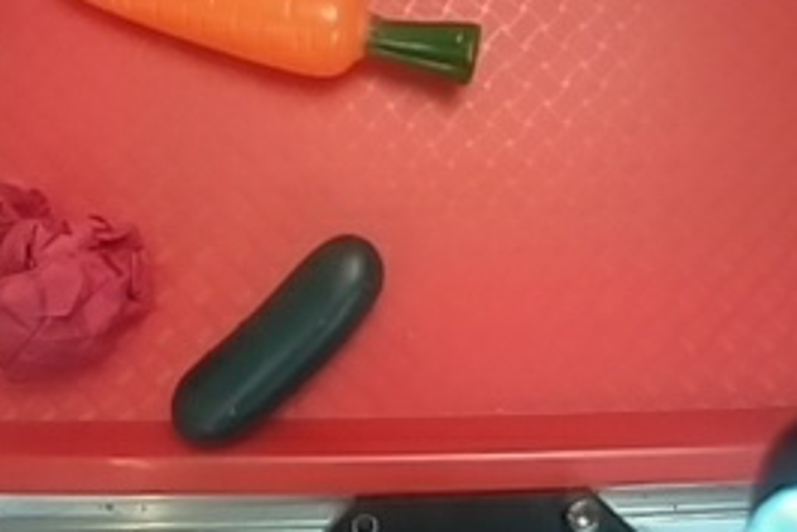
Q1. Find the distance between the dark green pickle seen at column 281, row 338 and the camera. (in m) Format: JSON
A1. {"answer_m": 0.262}

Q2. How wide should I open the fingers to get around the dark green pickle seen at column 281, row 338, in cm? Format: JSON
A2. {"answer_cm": 2.3}

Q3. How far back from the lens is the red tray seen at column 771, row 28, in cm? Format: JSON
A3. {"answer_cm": 29.4}

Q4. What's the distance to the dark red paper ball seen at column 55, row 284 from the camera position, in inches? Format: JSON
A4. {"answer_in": 9.8}

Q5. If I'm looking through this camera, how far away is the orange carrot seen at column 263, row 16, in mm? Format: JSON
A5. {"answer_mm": 274}

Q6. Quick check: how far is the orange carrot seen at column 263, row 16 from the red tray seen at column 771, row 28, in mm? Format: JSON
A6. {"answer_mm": 150}

